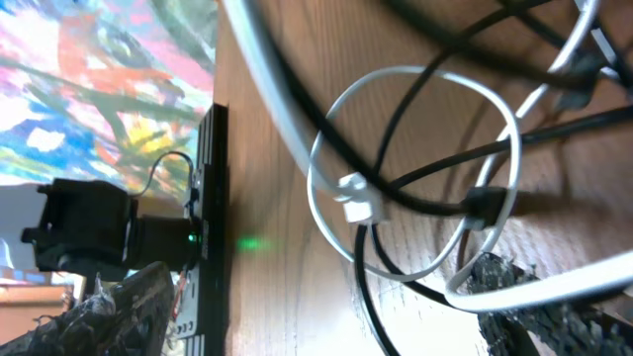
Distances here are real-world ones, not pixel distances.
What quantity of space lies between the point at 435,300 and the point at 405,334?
0.086ft

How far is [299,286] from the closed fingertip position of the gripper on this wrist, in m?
0.16

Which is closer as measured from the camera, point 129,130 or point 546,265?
point 546,265

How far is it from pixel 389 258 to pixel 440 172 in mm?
56

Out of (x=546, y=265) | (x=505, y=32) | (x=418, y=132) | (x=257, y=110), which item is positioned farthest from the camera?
(x=257, y=110)

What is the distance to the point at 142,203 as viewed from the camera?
1.212ft

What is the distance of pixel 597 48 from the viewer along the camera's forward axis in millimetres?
122

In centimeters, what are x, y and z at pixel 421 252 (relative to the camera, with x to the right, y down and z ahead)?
(5.6, 3.9, 16.5)

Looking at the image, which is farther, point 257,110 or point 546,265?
point 257,110

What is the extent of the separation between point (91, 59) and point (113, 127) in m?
0.28

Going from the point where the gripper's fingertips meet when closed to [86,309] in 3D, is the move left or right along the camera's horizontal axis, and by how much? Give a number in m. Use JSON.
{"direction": "left", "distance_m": 0.049}

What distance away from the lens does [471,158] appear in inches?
6.03

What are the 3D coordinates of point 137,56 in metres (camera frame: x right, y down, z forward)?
(-0.460, -0.314, 0.834)

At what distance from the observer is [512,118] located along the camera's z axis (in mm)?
136

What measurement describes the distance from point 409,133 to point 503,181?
0.06 meters

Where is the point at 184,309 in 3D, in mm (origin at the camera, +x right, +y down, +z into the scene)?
(-145, 149, 359)

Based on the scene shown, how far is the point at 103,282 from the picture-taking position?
319mm

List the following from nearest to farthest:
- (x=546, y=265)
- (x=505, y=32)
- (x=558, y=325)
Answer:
(x=558, y=325), (x=546, y=265), (x=505, y=32)

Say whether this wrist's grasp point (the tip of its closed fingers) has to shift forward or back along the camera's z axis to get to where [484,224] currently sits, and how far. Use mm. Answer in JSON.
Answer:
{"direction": "forward", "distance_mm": 35}

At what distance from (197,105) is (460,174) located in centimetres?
98.9

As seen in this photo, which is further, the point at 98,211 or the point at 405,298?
the point at 98,211

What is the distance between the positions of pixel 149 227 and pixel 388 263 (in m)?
0.28

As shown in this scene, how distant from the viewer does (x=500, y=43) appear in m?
0.15

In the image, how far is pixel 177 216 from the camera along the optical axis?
0.38 m

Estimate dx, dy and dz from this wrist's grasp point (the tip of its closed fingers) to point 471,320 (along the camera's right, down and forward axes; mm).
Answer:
(69, 28, 44)

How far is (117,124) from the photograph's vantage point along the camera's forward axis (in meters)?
1.04

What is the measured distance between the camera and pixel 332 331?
0.675 feet
